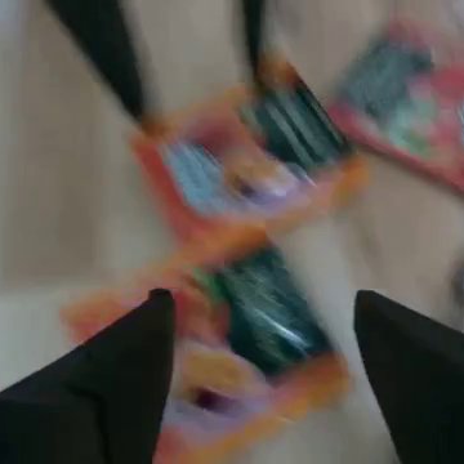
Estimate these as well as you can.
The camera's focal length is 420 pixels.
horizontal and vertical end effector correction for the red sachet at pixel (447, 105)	0.079 m right, 0.046 m up
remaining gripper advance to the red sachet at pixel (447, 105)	0.081 m
